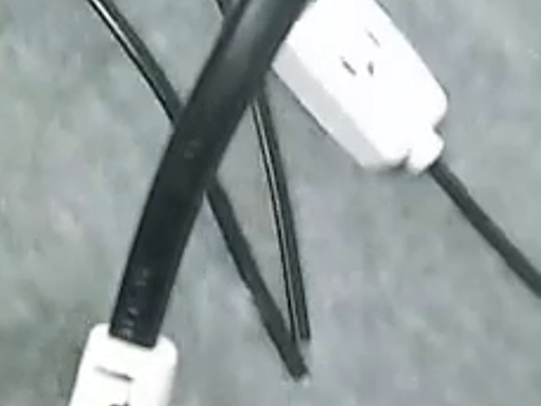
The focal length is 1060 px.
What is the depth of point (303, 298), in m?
0.312
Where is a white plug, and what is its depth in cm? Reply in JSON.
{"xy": [350, 64], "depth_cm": 30.4}
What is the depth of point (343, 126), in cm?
30.8
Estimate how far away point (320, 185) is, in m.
0.320
